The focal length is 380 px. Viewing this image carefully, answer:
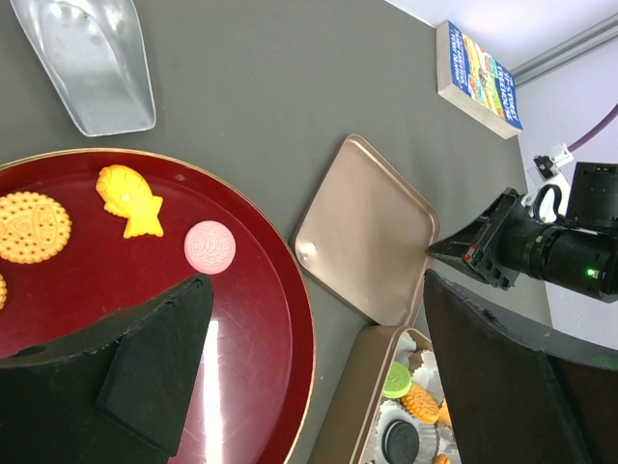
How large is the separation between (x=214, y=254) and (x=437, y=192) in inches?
13.77

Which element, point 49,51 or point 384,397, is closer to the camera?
point 49,51

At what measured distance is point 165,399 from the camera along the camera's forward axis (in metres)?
0.105

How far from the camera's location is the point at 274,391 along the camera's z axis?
1.102 ft

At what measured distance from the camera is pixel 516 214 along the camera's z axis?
0.406 meters

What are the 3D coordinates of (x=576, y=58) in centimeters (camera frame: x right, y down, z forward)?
(48.4, -32.0, 68.6)

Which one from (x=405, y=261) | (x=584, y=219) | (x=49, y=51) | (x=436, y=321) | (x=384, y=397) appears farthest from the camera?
(x=405, y=261)

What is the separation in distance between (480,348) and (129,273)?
26.8 cm

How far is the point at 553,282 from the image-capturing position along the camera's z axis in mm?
361

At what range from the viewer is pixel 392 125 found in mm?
512

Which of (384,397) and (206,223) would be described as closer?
(206,223)

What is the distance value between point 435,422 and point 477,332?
0.383m

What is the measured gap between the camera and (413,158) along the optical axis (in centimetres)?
52.5

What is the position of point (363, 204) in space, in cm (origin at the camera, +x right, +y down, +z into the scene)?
(5.9, -3.4, 45.1)

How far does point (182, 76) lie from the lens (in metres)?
0.348

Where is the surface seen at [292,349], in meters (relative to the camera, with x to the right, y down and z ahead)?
(-0.020, 0.109, 0.352)

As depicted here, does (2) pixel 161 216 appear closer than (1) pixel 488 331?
No

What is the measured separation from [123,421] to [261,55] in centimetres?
39.9

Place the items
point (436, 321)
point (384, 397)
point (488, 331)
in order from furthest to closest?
point (384, 397)
point (436, 321)
point (488, 331)

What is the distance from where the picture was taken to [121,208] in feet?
0.928

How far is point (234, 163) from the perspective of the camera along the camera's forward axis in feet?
1.189

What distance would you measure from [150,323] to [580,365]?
3.65 inches

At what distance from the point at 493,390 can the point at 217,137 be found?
1.074 feet
